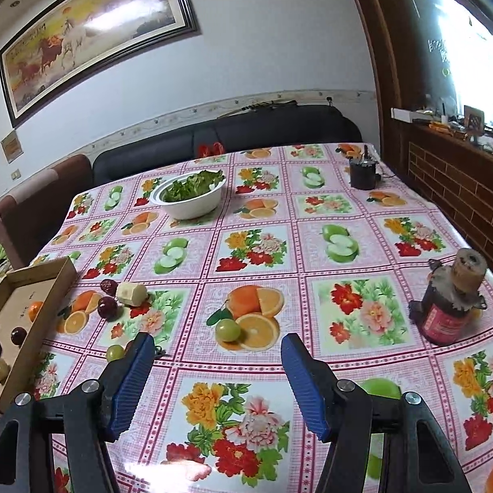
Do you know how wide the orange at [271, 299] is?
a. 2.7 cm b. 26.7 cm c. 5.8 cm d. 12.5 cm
a
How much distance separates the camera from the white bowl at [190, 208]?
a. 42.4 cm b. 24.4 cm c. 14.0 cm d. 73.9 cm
a
